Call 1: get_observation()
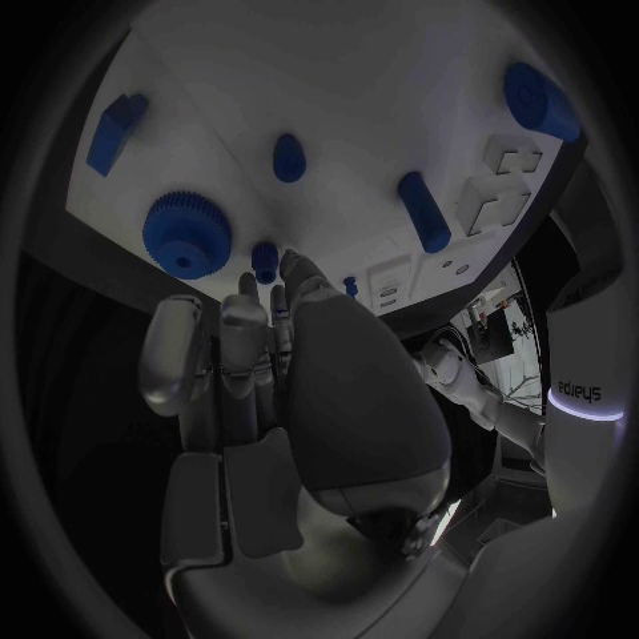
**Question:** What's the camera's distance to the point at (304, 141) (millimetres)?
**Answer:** Around 62 millimeters.

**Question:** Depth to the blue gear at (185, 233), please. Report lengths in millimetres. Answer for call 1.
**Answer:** Around 83 millimeters.

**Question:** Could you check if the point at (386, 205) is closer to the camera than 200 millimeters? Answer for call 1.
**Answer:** Yes.

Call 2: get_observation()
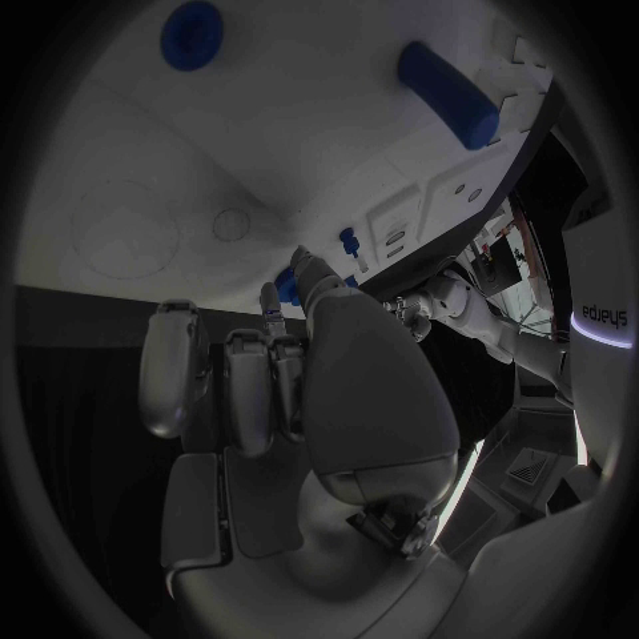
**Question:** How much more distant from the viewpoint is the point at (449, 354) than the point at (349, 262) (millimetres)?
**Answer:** Around 780 millimeters.

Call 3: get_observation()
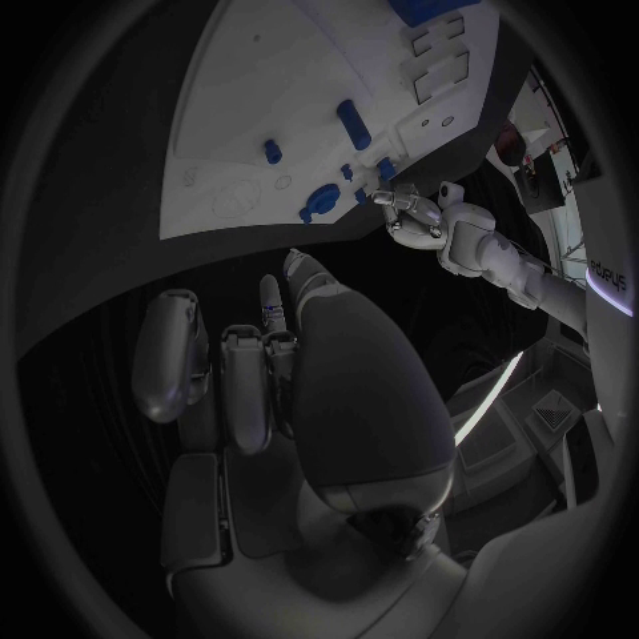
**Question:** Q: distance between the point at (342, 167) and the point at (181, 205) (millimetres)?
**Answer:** Around 213 millimeters.

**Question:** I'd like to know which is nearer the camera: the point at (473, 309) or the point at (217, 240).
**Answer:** The point at (217, 240).

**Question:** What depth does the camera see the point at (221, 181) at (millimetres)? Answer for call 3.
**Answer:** Around 145 millimeters.

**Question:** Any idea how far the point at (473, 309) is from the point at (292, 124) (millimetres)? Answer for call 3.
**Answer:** Around 1320 millimeters.

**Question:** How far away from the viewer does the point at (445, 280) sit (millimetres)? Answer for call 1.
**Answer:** Around 232 millimeters.

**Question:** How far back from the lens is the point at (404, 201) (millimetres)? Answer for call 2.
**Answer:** Around 128 millimeters.

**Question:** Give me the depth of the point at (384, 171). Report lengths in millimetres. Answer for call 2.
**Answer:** Around 101 millimeters.

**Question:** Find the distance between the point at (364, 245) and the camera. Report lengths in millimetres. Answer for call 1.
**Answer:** Around 152 millimeters.

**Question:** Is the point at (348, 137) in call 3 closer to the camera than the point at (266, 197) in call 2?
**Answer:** No.

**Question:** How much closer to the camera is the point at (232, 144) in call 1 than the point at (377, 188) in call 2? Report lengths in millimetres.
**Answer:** 59 millimeters.

